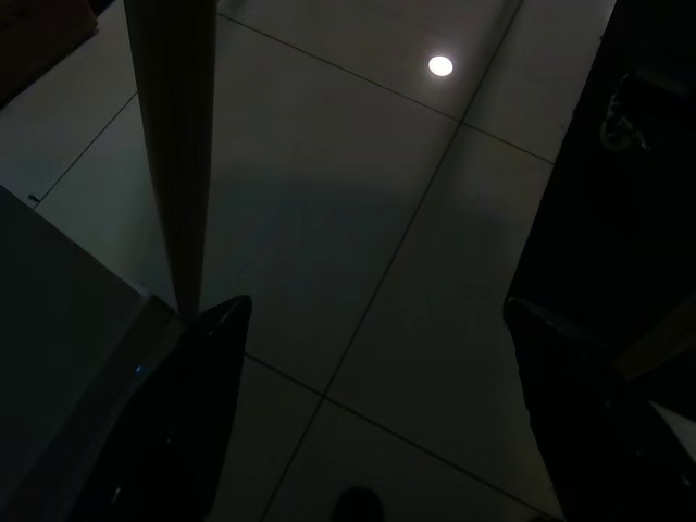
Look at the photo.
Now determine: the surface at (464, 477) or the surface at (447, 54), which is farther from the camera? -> surface at (447, 54)
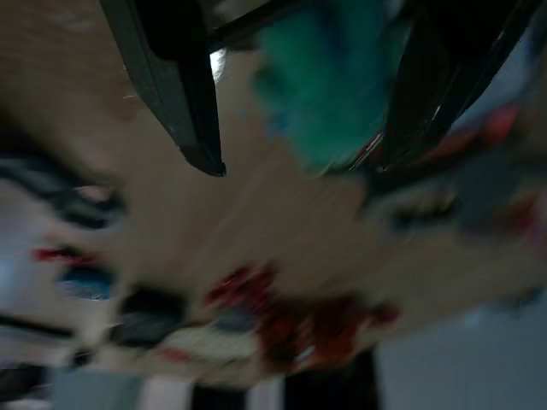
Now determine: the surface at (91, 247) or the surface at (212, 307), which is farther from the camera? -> surface at (212, 307)
